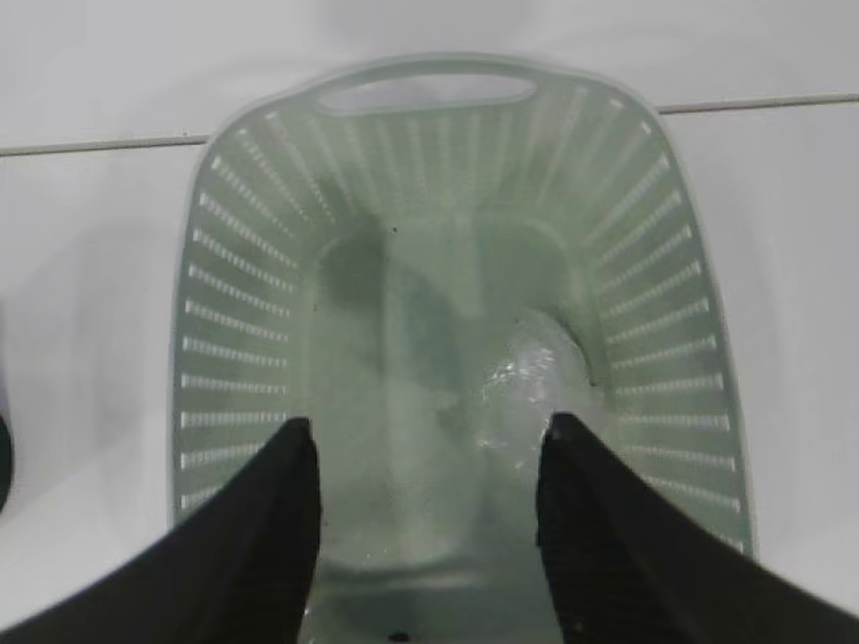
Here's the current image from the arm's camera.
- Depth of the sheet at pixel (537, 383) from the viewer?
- 273mm
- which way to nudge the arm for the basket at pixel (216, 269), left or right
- left
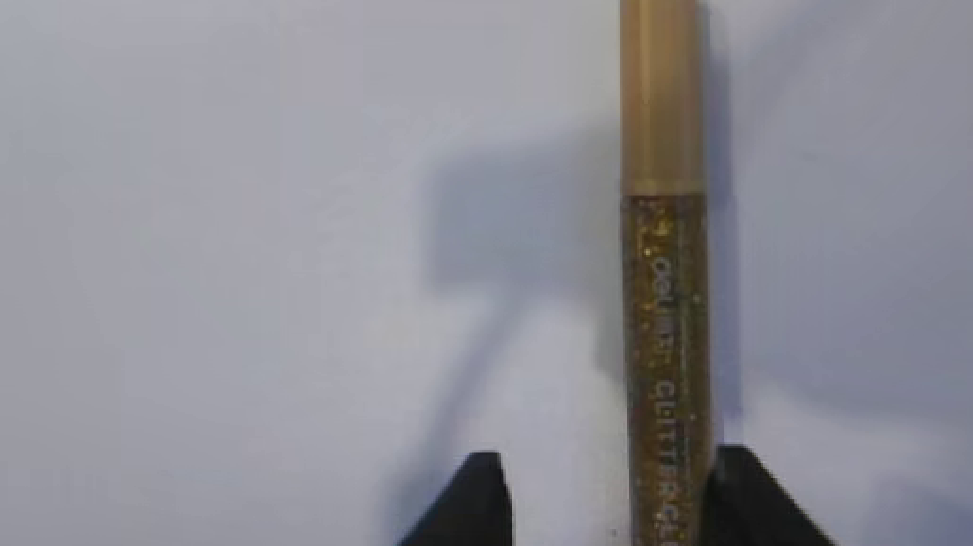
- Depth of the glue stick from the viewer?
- 156mm
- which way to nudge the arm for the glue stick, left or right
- right
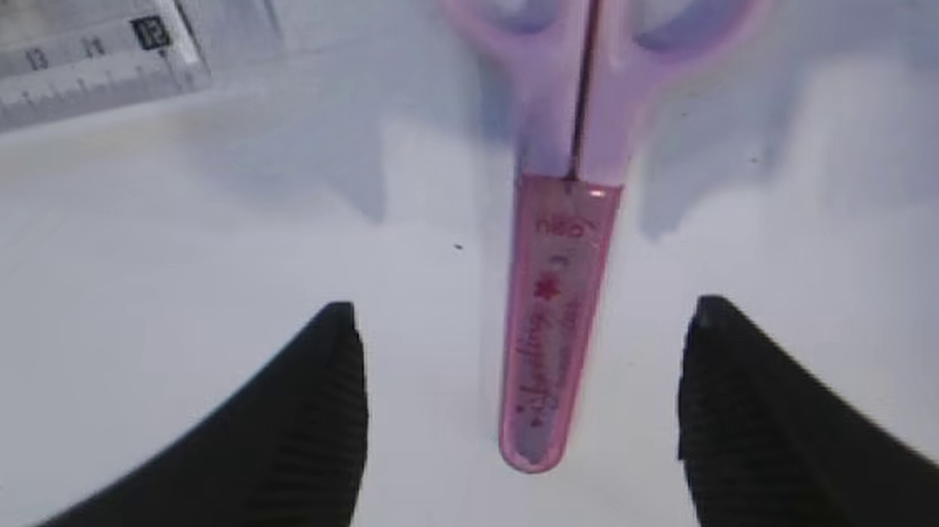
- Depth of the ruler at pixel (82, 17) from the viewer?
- 126mm
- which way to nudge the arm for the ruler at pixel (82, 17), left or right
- left
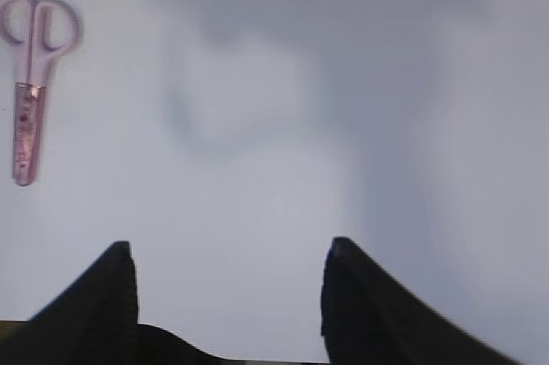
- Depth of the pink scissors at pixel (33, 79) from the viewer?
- 310mm
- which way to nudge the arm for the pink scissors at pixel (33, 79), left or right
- left
